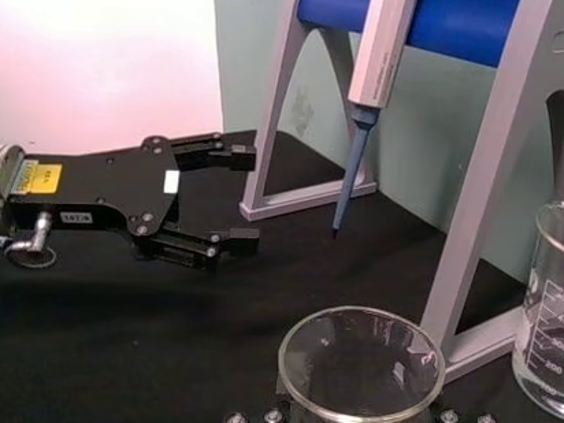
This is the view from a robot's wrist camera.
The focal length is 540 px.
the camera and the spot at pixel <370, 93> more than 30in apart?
No.
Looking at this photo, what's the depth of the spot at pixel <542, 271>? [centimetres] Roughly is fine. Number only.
31
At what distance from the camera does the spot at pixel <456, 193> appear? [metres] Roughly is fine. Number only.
0.53
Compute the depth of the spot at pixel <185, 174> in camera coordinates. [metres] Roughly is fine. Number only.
0.69
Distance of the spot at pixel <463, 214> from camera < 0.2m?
No.
